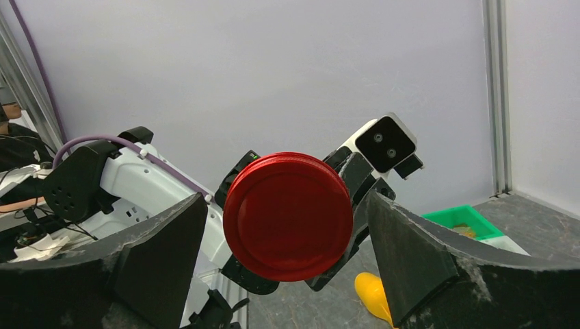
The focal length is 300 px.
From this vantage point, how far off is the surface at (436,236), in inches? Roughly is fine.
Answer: 3 in
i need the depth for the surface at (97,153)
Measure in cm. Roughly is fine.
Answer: 32 cm
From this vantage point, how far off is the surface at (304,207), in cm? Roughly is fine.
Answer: 14 cm
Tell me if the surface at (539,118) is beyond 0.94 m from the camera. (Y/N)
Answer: N
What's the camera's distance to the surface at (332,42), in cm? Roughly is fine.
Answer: 66 cm
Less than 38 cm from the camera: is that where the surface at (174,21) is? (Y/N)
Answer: N
